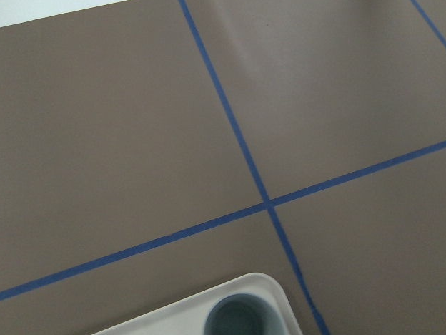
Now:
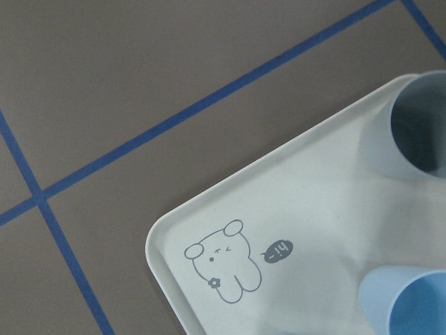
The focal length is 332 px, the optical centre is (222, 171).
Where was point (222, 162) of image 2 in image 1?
[98, 317]
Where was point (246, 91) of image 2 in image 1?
[134, 260]
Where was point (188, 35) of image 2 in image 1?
[103, 206]
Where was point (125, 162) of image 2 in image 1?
[21, 300]
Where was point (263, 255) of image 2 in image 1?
out of view
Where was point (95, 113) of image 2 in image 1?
[11, 253]
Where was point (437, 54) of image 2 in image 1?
[282, 261]
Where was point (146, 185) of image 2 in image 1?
[31, 323]
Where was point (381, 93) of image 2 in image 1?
[232, 285]
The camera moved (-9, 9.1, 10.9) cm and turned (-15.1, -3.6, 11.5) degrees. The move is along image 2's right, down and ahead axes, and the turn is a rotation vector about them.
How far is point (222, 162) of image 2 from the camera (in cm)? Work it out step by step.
Match in image 1: (98, 317)
Lens distortion: small
Without the rotation = (98, 317) rotated by (15.1, 3.6, -11.5) degrees = (150, 237)
Parallax in y = 237 - 162 = 75 px
Pixels from centre = 237 - 171 = 66 px
Depth = (focal length · move down - pixels from centre · move ahead) / parallax = (332 · 9.1 - 66 · 10.9) / 75 = (3021.2 - 719.4) / 75 = 2301.8 / 75 = 30.7 cm
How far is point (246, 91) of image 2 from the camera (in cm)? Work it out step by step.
Match in image 1: (134, 260)
Lens distortion: small
Without the rotation = (134, 260) rotated by (15.1, 3.6, -11.5) degrees = (169, 183)
Parallax in y = 183 - 91 = 92 px
Pixels from centre = 183 - 171 = 12 px
Depth = (focal length · move down - pixels from centre · move ahead) / parallax = (332 · 9.1 - 12 · 10.9) / 92 = (3021.2 - 130.8) / 92 = 2890.4 / 92 = 31.4 cm
